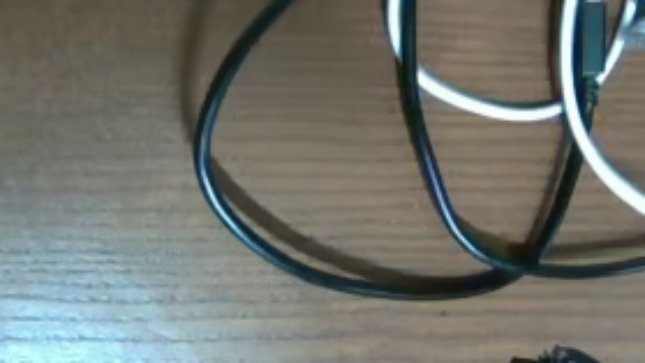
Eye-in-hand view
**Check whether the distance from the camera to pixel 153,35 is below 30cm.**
yes

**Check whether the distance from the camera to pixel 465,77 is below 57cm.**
yes

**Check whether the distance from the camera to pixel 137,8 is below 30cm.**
yes

